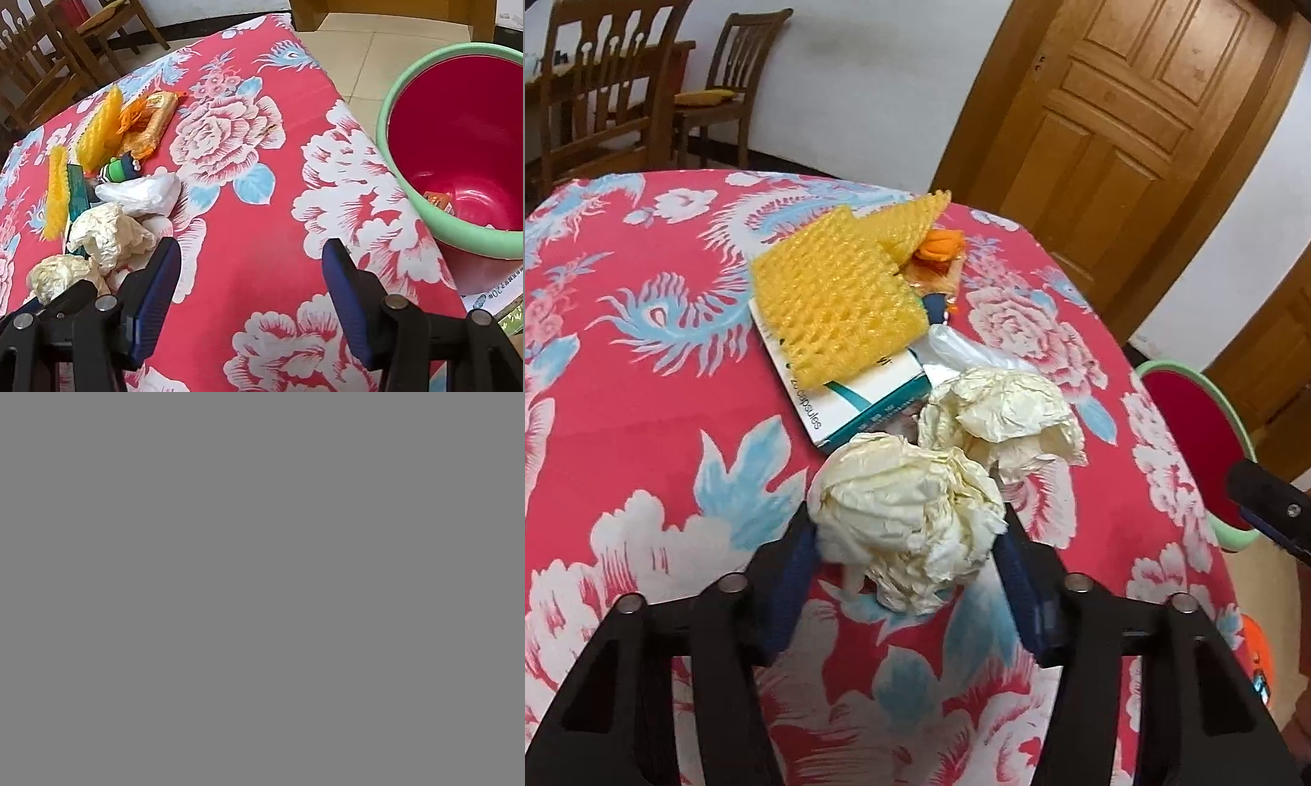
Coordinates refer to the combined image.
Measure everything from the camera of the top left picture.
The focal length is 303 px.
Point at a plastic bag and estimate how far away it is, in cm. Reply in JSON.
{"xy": [140, 191], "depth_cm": 22.5}
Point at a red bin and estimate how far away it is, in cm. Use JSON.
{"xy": [489, 154], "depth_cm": 34.1}
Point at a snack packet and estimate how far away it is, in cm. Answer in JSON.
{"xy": [152, 120], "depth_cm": 29.8}
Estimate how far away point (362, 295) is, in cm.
8.0
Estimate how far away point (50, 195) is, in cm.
21.7
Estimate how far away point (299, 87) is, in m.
0.286
